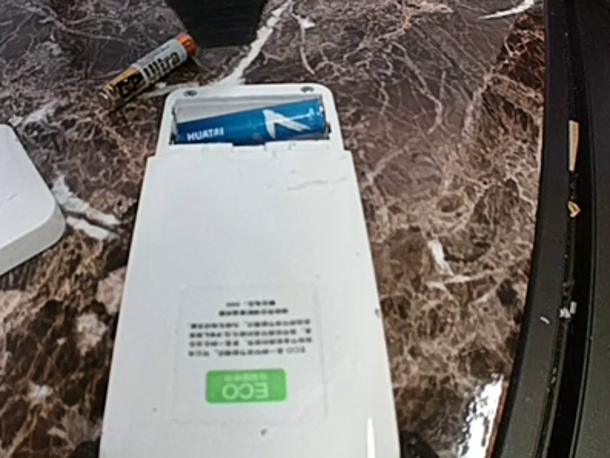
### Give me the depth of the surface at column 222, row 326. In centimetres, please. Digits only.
10.3

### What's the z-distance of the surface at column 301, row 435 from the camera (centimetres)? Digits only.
8.9

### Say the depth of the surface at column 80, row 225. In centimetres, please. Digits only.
13.9

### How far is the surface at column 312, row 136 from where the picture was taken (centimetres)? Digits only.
14.7

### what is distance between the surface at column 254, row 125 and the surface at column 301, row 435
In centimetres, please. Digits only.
8.9

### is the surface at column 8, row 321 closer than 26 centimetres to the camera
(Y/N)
Y

